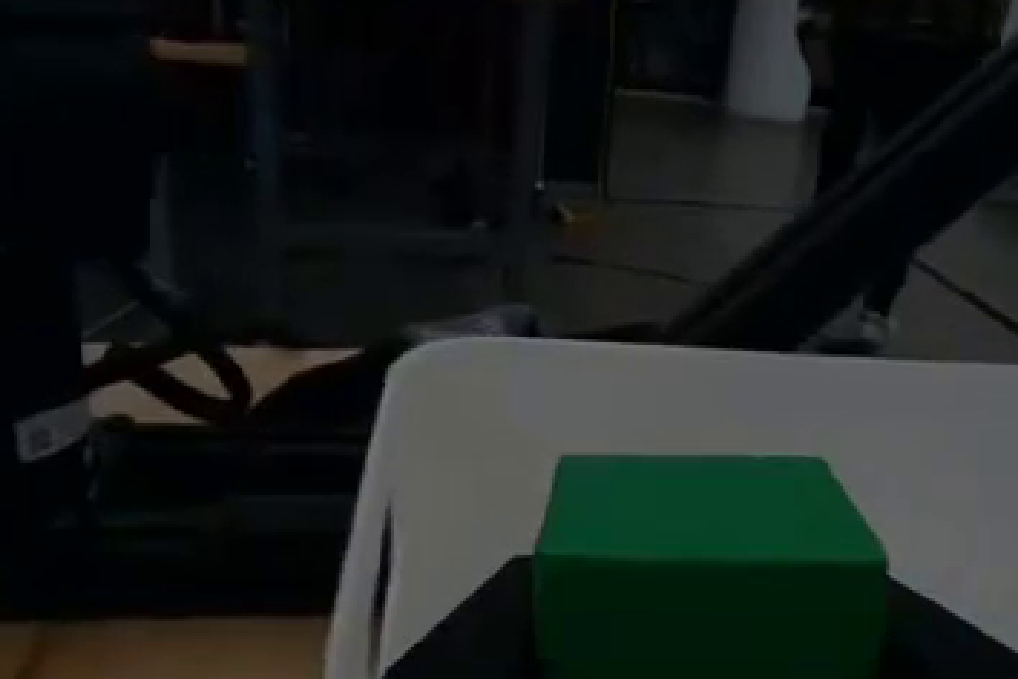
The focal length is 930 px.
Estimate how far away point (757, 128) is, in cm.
493.4
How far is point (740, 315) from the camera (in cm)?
23.7
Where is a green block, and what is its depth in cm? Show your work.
Location: (708, 556)
Endpoints: (539, 657), (878, 657)
Apparent size = 878 - 539 = 339 px
Physical size: about 3.1 cm
Distance from the camera = focal length * physical size / apparent size = 930 * 3.1 / 339 = 8.5 cm
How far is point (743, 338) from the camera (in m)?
0.238
